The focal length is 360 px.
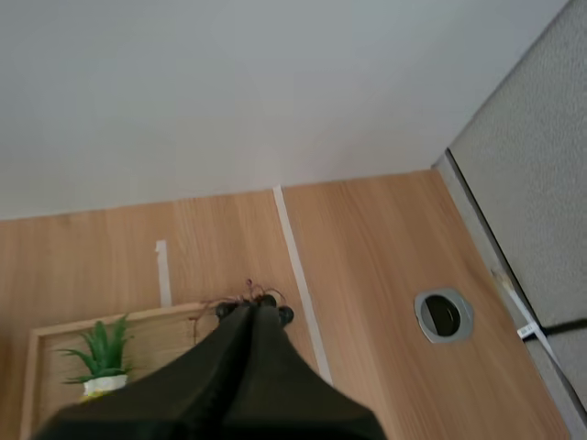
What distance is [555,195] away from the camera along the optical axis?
391 millimetres

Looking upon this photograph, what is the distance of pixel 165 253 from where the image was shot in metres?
0.445

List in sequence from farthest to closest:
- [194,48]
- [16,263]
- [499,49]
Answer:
[16,263] > [499,49] > [194,48]

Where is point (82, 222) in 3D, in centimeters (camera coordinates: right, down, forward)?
(-27.1, -0.2, 44.6)

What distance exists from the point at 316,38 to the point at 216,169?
201 millimetres

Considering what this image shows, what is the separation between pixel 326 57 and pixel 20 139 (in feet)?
0.979

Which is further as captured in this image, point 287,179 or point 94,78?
point 287,179

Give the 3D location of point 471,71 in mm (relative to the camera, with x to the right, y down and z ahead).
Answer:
(198, -172, 396)

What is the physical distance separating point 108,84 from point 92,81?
0.012 m

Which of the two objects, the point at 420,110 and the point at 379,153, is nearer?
the point at 420,110

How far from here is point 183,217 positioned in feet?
1.544

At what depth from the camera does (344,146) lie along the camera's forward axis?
466mm

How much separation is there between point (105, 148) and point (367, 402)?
397mm

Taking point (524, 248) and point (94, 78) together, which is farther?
point (524, 248)

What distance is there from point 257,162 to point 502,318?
1.264 feet

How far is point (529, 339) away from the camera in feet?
1.475

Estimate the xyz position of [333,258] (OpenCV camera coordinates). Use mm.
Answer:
(50, 46, 476)

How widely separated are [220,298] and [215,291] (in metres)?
0.036

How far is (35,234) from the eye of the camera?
43.1cm

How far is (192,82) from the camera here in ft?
1.052

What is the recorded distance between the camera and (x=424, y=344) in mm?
440

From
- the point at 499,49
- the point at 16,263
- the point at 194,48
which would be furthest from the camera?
the point at 16,263

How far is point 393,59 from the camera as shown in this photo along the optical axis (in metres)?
0.353
